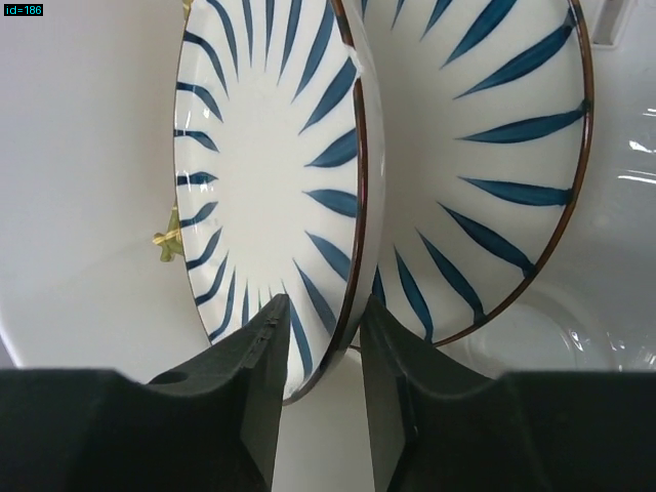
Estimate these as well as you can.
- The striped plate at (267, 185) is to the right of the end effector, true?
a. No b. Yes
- a
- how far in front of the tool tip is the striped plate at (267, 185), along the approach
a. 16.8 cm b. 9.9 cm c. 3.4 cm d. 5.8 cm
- d
